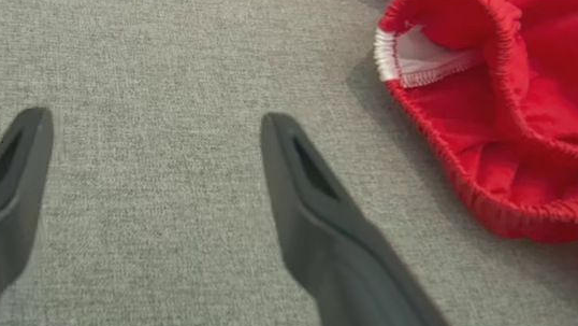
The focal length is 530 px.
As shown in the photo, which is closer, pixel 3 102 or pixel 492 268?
pixel 3 102

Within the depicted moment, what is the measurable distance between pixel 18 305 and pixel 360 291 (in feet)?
0.35

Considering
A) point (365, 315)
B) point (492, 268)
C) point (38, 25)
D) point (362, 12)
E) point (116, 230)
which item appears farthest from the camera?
point (362, 12)

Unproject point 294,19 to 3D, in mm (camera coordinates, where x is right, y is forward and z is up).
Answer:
(3, 251, 67)

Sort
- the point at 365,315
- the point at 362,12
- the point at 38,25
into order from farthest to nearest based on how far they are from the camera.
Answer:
the point at 362,12
the point at 38,25
the point at 365,315

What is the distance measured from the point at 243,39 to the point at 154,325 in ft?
0.42

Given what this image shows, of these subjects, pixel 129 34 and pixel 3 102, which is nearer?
pixel 3 102

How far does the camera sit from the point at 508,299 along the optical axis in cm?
21.0

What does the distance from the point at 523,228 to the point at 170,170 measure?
0.13 metres

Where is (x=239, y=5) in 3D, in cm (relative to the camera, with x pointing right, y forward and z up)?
(-2.2, 24.2, 7.3)

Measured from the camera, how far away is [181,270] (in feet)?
0.54

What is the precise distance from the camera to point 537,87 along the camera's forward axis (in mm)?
254

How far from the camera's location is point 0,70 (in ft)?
0.56

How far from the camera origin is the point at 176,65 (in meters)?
0.20

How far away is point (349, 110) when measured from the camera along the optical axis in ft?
0.75

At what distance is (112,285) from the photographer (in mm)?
151

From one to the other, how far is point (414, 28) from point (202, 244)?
123 millimetres

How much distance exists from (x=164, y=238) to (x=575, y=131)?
0.18m

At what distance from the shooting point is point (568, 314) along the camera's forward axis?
0.717 feet

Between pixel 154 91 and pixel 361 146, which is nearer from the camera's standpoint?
pixel 154 91

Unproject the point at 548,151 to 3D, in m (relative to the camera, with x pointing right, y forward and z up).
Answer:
(0.092, 0.222, 0.006)

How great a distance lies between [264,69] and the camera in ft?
0.73
